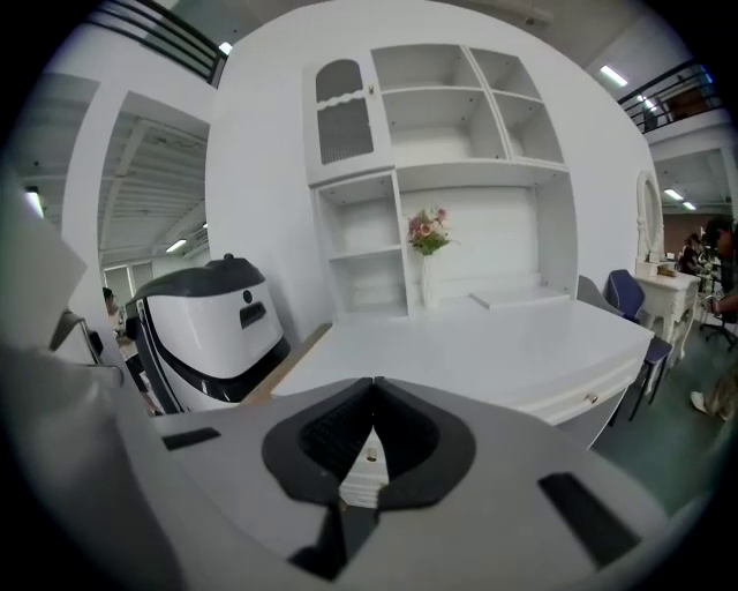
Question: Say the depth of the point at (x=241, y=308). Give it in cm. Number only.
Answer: 57.1

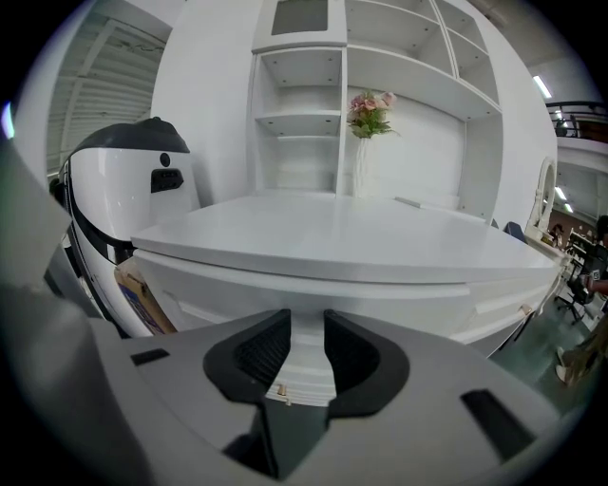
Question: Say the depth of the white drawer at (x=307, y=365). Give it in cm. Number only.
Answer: 13.3

